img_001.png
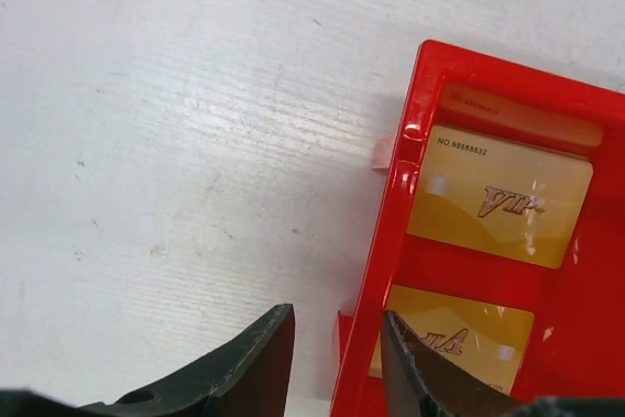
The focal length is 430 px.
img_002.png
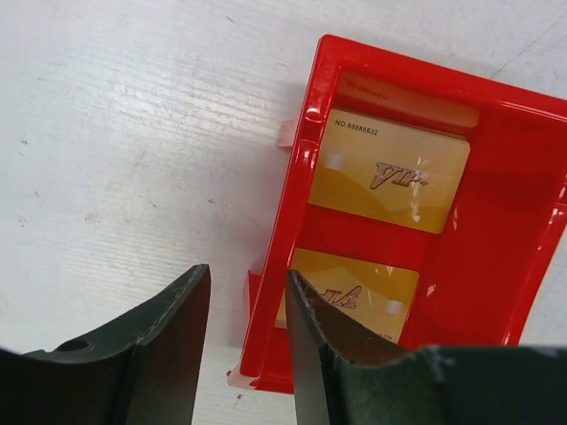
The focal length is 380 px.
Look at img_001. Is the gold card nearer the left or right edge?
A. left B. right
B. right
